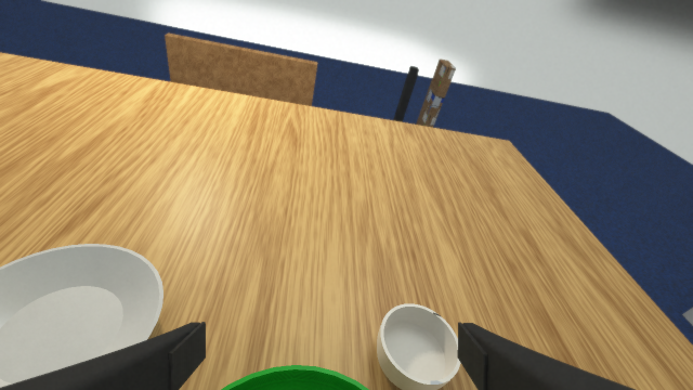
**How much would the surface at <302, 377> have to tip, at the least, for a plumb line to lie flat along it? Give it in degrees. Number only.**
17

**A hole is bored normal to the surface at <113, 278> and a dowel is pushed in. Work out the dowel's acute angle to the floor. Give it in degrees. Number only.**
59

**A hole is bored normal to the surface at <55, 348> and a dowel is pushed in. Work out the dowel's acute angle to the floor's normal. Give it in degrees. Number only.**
0

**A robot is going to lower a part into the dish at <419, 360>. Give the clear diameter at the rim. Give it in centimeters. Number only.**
6

